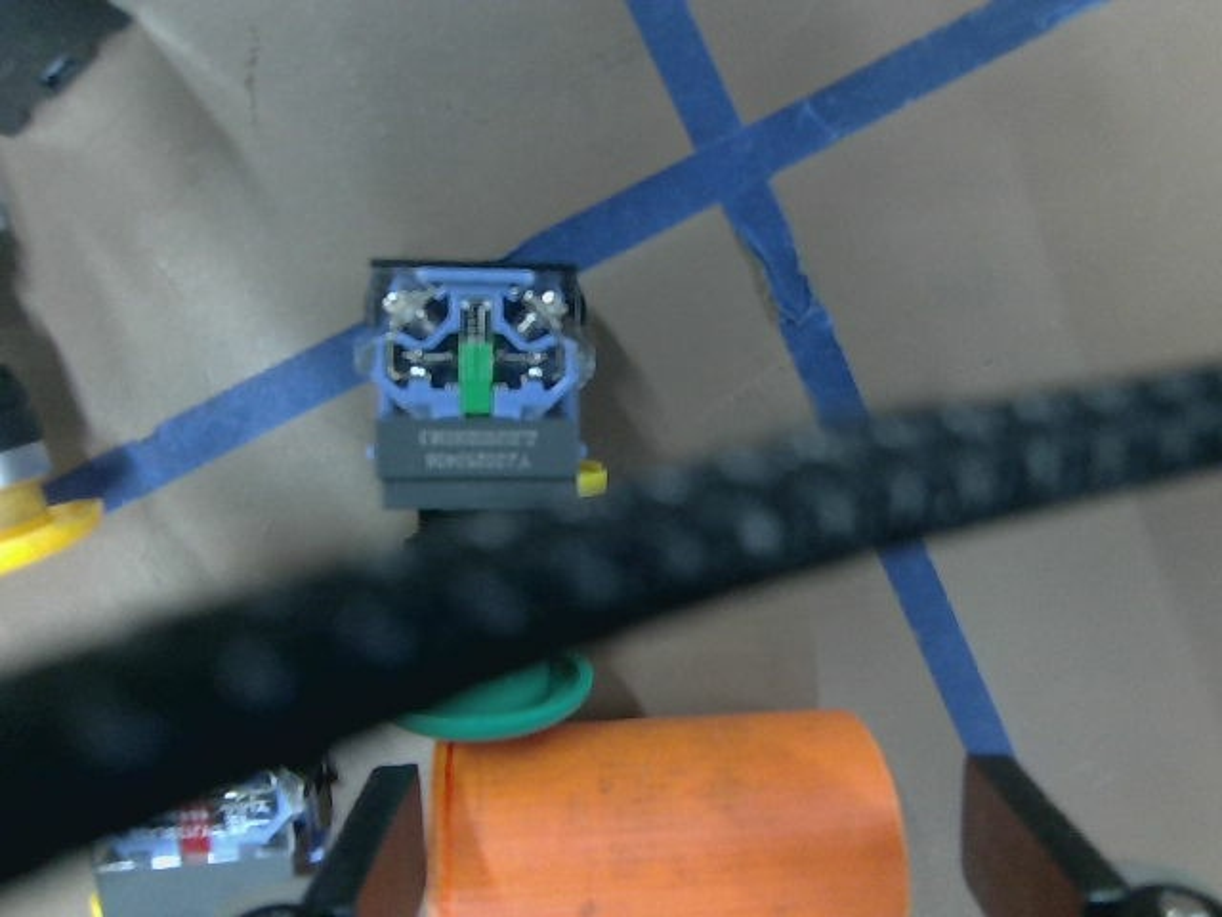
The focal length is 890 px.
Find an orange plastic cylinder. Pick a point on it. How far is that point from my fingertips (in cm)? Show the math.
Where the fingertips would meet: pixel (684, 779), depth: about 16.0 cm
Orange plastic cylinder: pixel (757, 812), depth: about 15.5 cm
Forward = object depth - fingertip depth = 15.5 - 16.0 = -0.5 cm
Right of the fingertips: about 1.2 cm
Down from the fingertips: about 0.4 cm
Distance = sqrt(forward^2 + right^2 + down^2) = sqrt((-0.5)^2 + 1.2^2 + 0.4^2) = 1.4 cm
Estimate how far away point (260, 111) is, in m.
0.156
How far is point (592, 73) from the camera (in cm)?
16.2
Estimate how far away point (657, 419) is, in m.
0.175
